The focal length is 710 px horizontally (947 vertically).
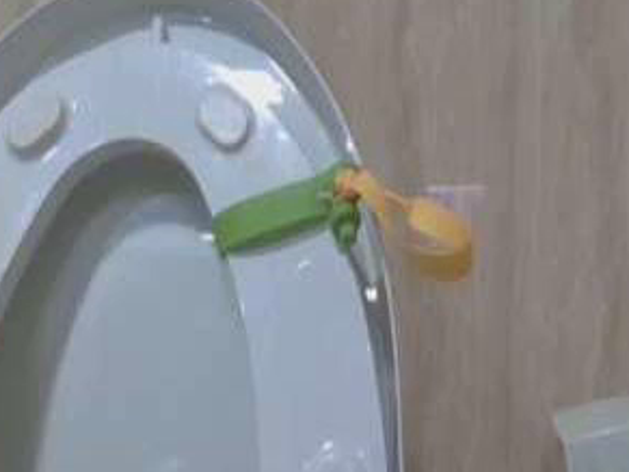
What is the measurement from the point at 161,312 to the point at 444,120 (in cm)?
37.8

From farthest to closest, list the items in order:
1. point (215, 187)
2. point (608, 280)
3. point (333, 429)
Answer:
point (608, 280), point (215, 187), point (333, 429)

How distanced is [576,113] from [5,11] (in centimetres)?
62.5

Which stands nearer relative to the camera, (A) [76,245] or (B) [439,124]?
(A) [76,245]

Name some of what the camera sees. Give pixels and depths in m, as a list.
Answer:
- toilet lid [96,449]: 0.513 m
- green-yellow strap [342,211]: 0.449 m

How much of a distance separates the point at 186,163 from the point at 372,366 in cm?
16.6

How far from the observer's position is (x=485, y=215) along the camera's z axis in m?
0.76

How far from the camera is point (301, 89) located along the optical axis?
1.626 feet

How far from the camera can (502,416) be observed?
75.1 cm

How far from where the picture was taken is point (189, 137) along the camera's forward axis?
49.5 centimetres

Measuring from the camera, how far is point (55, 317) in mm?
516

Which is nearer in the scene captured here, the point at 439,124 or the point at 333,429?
the point at 333,429

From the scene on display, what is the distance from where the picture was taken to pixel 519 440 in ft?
2.45

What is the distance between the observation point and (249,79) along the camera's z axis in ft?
1.65

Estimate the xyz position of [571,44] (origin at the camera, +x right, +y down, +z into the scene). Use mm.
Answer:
(279, -157, 743)

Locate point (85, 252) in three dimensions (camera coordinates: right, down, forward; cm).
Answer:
(-15.8, 1.0, 52.2)

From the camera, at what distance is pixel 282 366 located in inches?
17.26

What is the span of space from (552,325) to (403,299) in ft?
0.55
